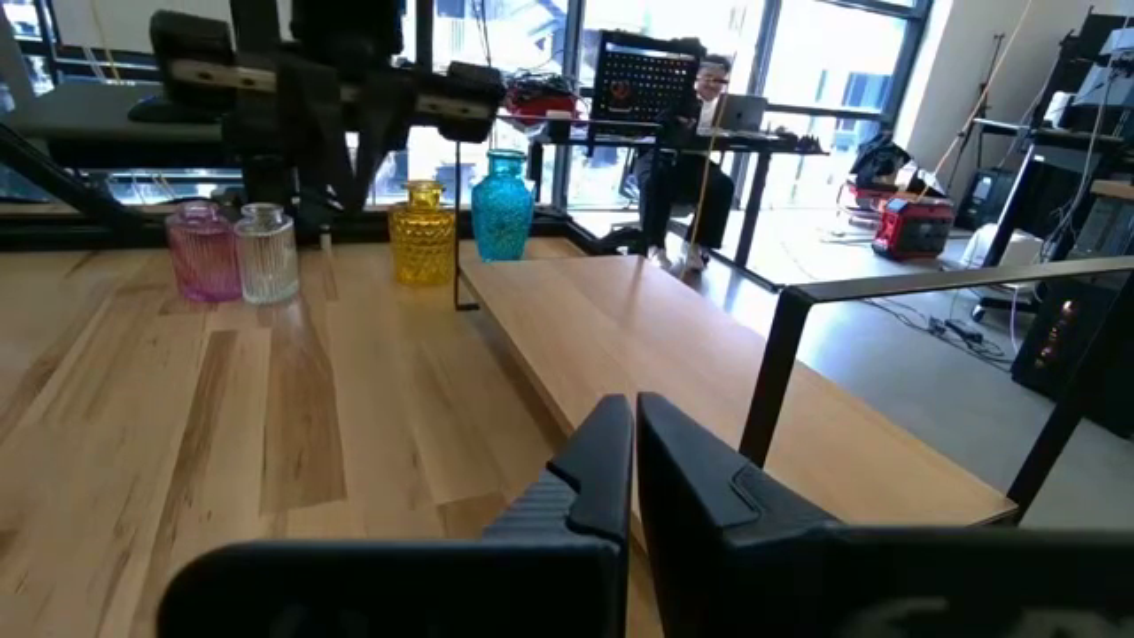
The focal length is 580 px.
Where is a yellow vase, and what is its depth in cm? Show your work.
Position in the image: (422, 224)
Endpoints: (421, 181), (421, 284)
Size in the image = 284 - 181 = 103 px
True size ≈ 11.2 cm
Distance from the camera = focal length · true size / size in the image = 580 · 11.2 / 103 = 63.1 cm
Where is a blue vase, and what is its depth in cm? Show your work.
Position in the image: (502, 195)
Endpoints: (472, 205), (532, 205)
Size in the image = 532 - 472 = 60 px
True size ≈ 6.8 cm
Distance from the camera = focal length · true size / size in the image = 580 · 6.8 / 60 = 65.7 cm
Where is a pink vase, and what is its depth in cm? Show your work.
Position in the image: (199, 231)
Endpoints: (197, 200), (208, 301)
Size in the image = √((208 - 197)² + (301 - 200)²) = 102 px
True size ≈ 9.0 cm
Distance from the camera = focal length · true size / size in the image = 580 · 9.0 / 102 = 51.2 cm
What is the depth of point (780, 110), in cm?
422.0
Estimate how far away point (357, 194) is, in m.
0.307
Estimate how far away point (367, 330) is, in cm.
49.9
